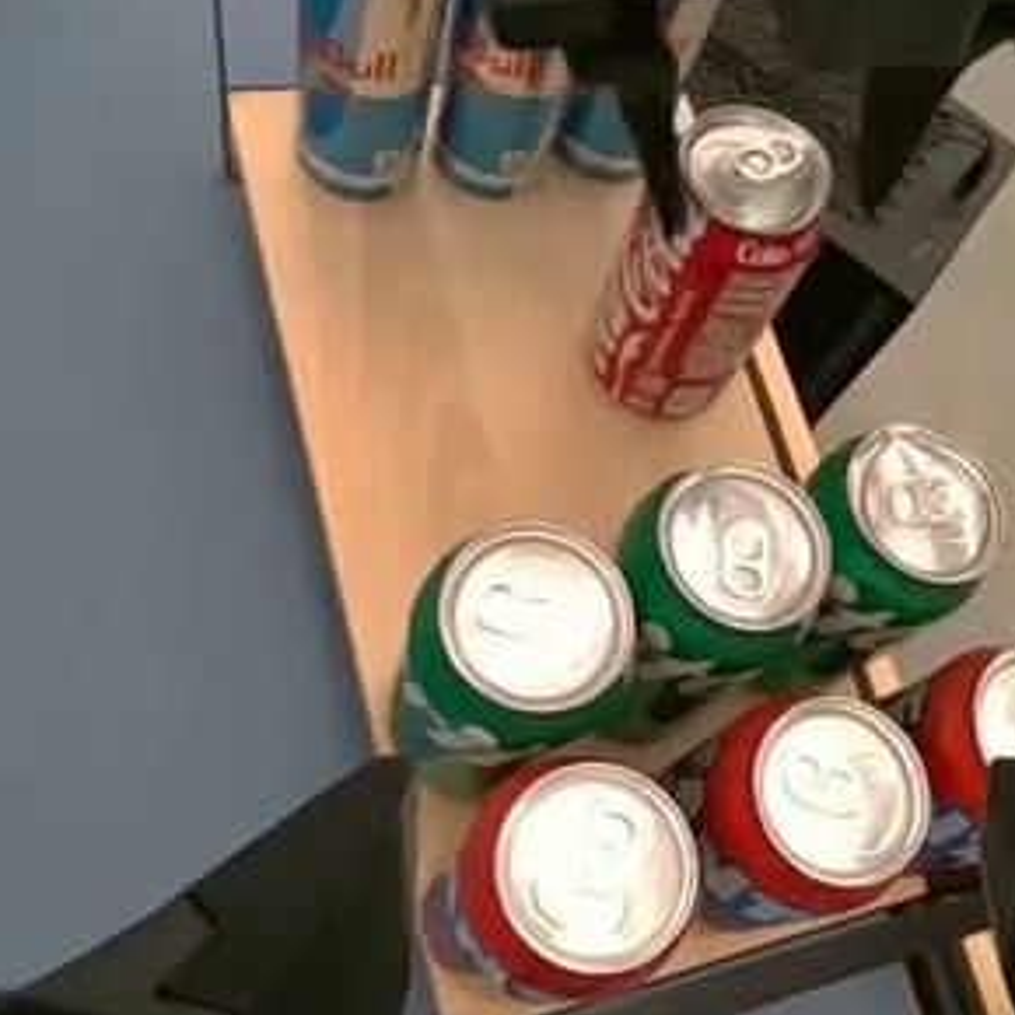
**After flipping this image so top swaps with bottom, is the Coke can seen at column 799, row 792 on the left or right?**
right

**Cropping away the lower part of the picture bit by bit, which of the green can seen at column 722, row 544 or the red Coca-Cola can seen at column 701, row 285 is the last to remain?**
the red Coca-Cola can

**Moving sideways, through which edge could the green can seen at column 722, row 544 leave the frame after the shorter trip: left or right?**
right

